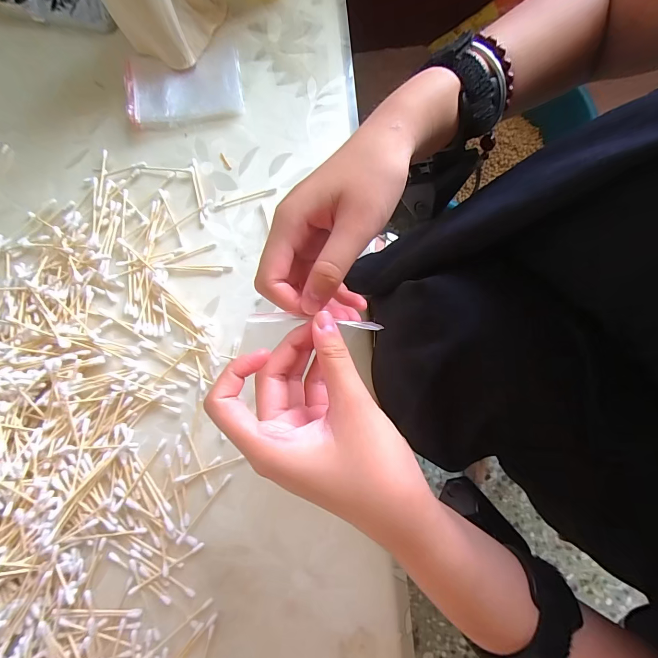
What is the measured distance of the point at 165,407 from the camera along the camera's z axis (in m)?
0.333

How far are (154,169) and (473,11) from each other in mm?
735

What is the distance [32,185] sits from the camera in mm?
382

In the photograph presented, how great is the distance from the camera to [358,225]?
0.599ft

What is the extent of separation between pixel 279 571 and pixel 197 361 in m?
0.202

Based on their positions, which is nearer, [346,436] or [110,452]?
[346,436]

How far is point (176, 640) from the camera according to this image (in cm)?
29.6

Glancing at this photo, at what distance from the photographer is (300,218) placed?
0.188 meters

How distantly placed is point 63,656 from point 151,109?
1.675 ft

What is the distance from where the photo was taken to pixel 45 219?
36.8cm

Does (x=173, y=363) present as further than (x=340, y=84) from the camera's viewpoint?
No

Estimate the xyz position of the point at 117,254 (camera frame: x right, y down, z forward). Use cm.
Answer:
(-21.9, -7.7, 36.7)

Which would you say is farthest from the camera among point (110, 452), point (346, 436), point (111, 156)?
point (111, 156)

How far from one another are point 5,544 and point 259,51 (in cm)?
53.7

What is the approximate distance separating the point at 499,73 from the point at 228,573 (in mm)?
431

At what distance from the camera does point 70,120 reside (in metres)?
0.401

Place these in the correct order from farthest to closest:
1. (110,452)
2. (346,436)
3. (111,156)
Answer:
1. (111,156)
2. (110,452)
3. (346,436)

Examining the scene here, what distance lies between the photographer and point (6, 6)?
0.406m

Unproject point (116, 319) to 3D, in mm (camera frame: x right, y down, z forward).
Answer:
(-211, -9, 351)

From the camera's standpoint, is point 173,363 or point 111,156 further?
point 111,156

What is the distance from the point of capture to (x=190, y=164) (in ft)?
1.240

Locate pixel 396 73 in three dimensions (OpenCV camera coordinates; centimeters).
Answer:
(14.7, -55.6, 76.9)

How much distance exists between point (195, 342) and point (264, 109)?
0.269 m
